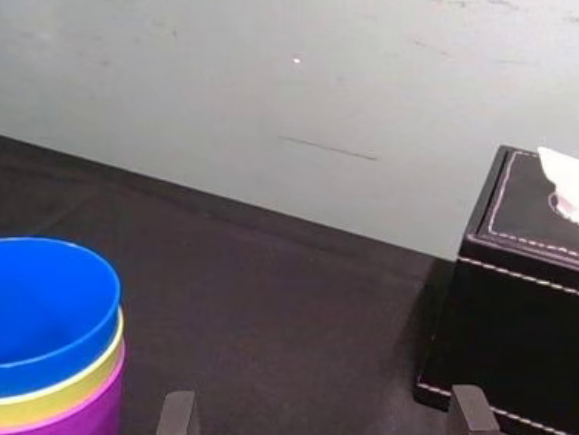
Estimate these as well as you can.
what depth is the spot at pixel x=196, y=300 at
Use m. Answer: 0.345 m
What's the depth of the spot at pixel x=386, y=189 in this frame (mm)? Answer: 692 mm
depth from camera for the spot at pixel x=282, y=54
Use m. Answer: 0.680 m
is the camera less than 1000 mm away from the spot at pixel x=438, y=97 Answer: Yes
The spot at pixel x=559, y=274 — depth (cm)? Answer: 23.6 cm
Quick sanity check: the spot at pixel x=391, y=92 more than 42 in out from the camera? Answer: No
